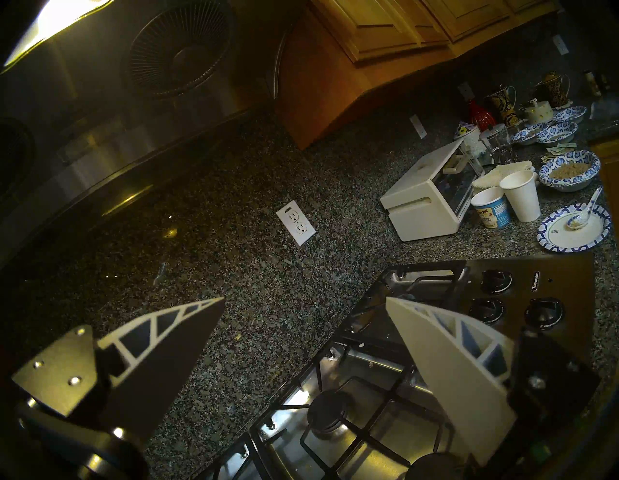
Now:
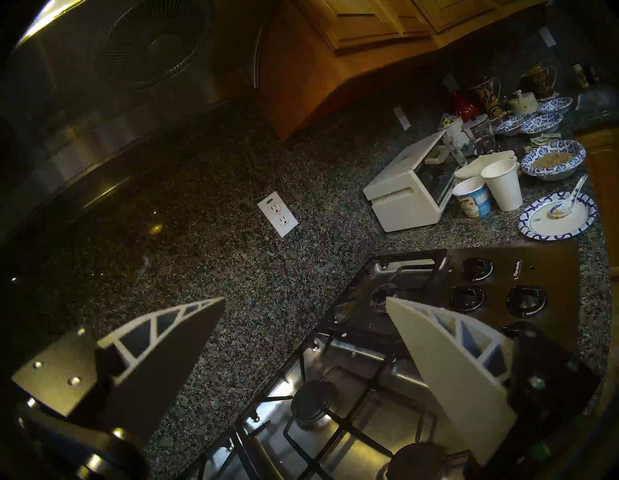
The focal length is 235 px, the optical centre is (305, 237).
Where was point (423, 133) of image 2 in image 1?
[439, 142]
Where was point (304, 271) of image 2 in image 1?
[321, 279]
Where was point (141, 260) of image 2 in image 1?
[162, 266]
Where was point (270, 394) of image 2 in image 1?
[286, 402]
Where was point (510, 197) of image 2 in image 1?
[529, 207]
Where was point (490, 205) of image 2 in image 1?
[508, 216]
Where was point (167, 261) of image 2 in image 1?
[188, 268]
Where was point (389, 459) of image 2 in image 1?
[406, 468]
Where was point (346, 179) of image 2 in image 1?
[363, 188]
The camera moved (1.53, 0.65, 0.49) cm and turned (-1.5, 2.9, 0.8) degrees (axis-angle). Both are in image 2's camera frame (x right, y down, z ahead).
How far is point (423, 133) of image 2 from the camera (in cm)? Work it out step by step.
In image 1: (439, 142)
Lens distortion: too large to triangulate
Estimated depth: about 110.7 cm
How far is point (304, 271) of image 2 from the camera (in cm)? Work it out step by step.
In image 1: (321, 279)
Lens distortion: small
Without the rotation = (321, 279) rotated by (1.5, -2.9, -0.8) degrees = (310, 272)
Disparity in x = 310 - 304 = 6 px, too small to triangulate
Estimated depth: about 66.3 cm
